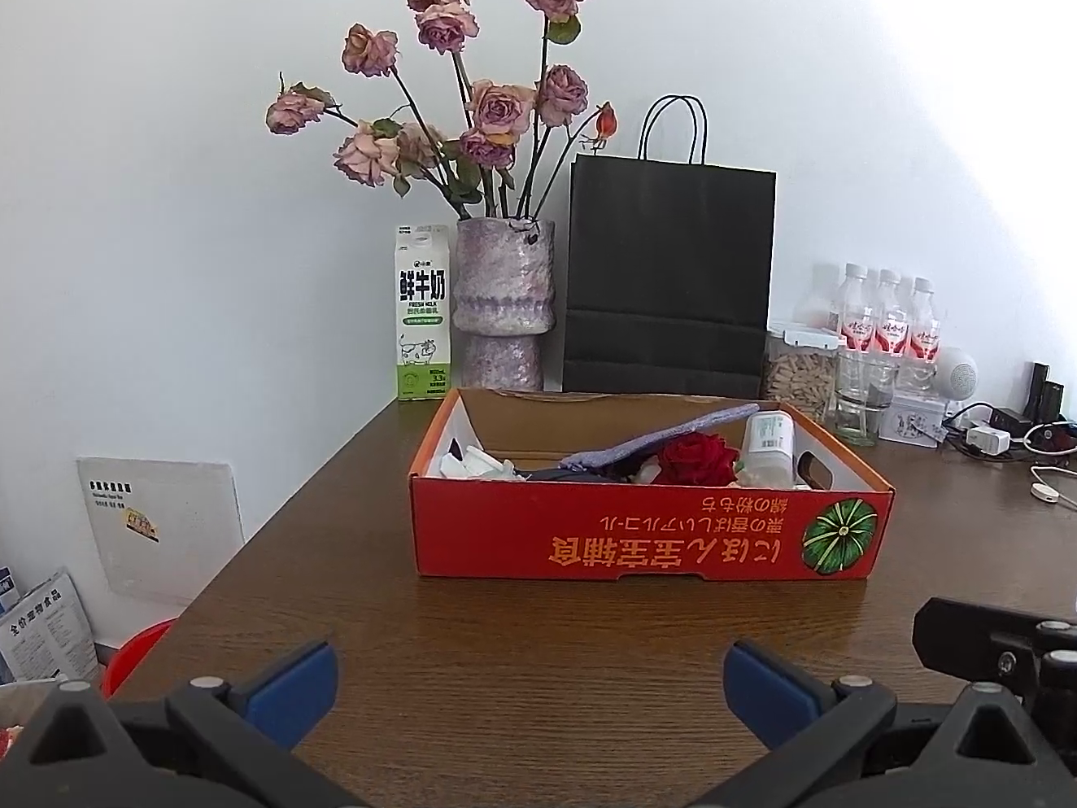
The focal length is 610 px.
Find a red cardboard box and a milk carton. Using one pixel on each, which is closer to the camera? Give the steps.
Red cardboard box: pixel (643, 542), depth ~ 38.4 cm
Milk carton: pixel (424, 314), depth ~ 76.4 cm
Depths: 38.4 < 76.4
Closer: red cardboard box
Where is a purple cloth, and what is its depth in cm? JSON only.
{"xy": [660, 440], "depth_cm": 41.8}
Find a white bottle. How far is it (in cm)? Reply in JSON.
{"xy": [769, 440], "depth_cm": 45.0}
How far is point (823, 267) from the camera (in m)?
0.773
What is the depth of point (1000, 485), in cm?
59.1
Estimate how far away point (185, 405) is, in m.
0.953
